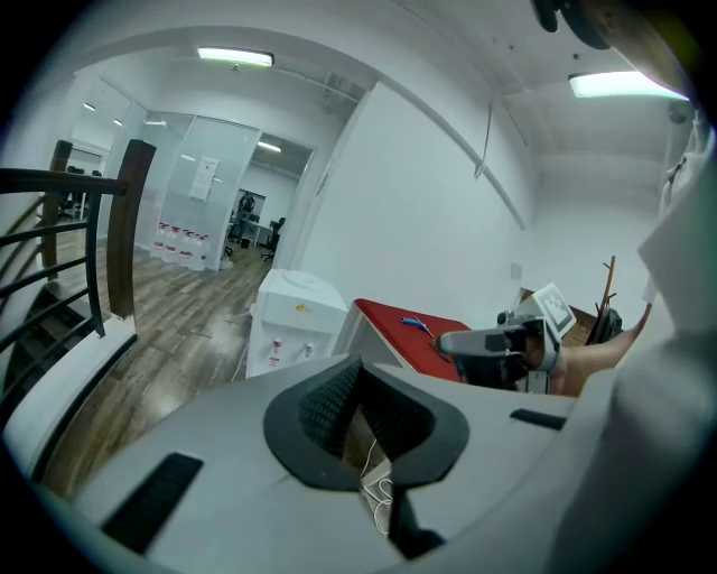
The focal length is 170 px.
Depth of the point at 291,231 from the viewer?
Approximately 2.609 m

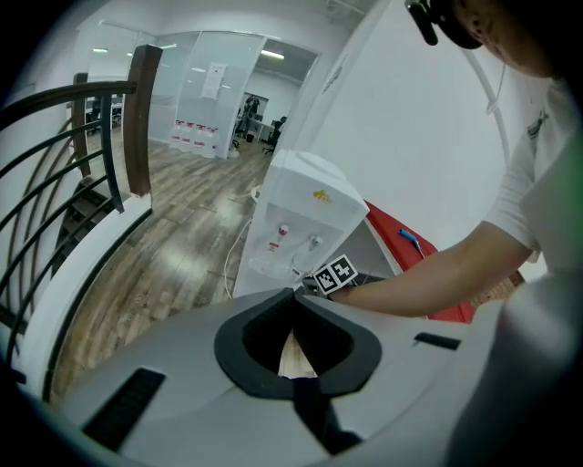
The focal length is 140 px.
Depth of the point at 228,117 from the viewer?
Approximately 1.959 m

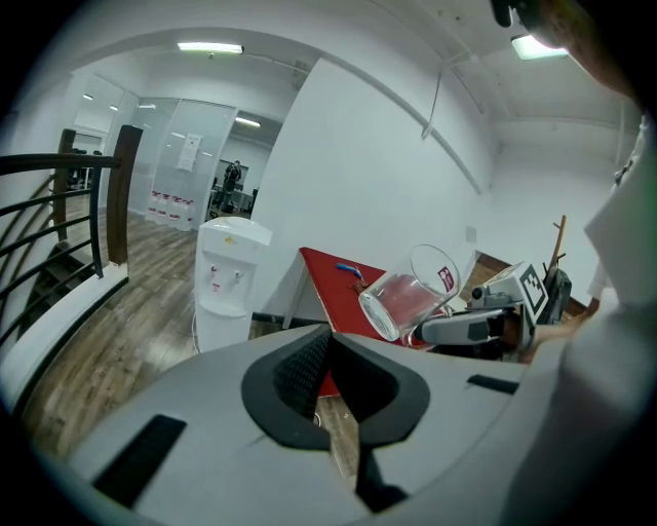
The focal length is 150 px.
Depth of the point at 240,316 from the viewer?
Approximately 0.712 m

